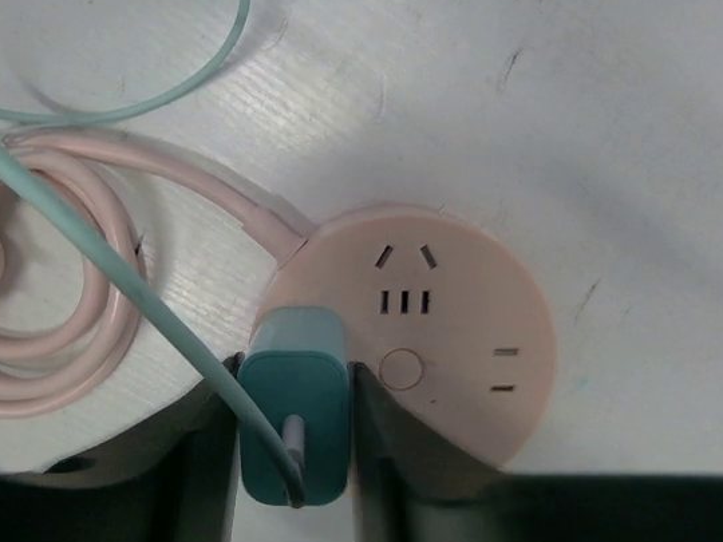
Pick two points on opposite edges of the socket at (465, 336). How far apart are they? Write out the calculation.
Physical span ≈ 9.2 cm
Opposite edges: (310, 238), (551, 390)
Apparent span = sqrt((551 - 310)^2 + (390 - 238)^2) = 285 px
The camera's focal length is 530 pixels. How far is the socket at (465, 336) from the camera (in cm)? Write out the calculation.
Depth = focal length * physical span / apparent span = 530 * 9.2 / 285 = 17.1 cm
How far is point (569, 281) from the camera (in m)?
0.184
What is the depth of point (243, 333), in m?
0.191
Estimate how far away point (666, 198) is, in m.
0.176
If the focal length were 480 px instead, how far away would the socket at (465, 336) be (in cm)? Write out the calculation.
Depth = focal length * physical span / apparent span = 480 * 9.2 / 285 = 15.5 cm
